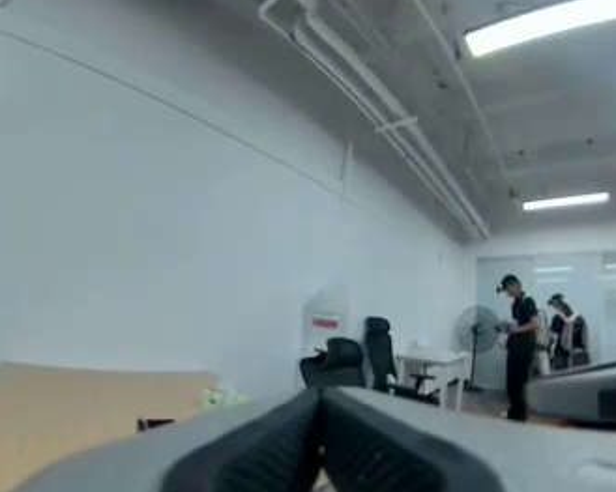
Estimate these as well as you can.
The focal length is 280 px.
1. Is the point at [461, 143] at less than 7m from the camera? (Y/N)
Y
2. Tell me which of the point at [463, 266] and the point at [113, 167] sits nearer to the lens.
the point at [113, 167]
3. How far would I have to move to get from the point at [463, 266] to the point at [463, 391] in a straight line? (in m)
~2.18m
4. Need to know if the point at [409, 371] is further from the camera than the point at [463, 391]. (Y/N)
N
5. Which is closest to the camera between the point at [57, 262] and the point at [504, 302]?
the point at [57, 262]
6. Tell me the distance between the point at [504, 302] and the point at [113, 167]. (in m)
~5.40m
